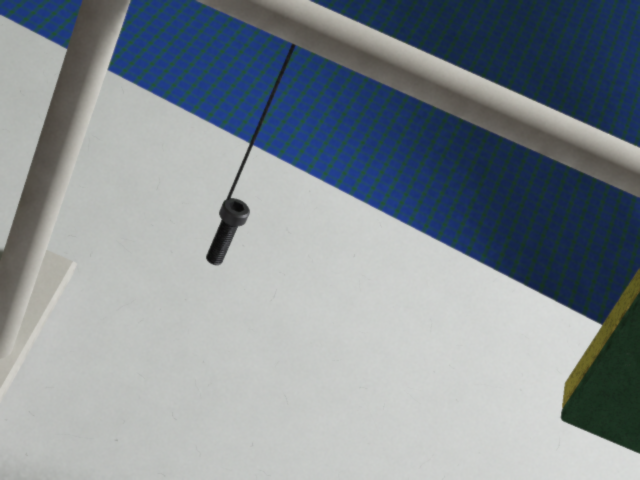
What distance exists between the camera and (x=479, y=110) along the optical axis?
61.3cm

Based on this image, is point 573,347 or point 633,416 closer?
point 633,416

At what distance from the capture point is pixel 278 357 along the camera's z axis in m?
0.836

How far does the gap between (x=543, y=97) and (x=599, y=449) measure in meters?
1.932

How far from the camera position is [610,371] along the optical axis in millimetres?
655

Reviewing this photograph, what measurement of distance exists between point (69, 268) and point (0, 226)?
5.1 cm

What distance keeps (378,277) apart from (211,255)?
9.60 inches

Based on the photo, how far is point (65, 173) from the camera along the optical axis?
2.225ft

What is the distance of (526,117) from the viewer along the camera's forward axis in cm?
61.3

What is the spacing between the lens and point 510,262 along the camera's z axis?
2359 mm

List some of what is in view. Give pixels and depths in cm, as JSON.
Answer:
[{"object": "bolt", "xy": [227, 228], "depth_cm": 67.6}]

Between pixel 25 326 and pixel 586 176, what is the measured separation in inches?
76.41

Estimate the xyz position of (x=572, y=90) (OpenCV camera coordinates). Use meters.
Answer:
(0.451, -0.267, 2.810)

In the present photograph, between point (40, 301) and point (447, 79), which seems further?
point (40, 301)

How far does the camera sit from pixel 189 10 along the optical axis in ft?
8.387

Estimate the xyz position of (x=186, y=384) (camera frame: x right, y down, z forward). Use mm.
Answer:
(-68, 73, 797)

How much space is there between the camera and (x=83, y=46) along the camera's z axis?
2.082 ft

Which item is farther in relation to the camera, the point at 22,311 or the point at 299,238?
the point at 299,238
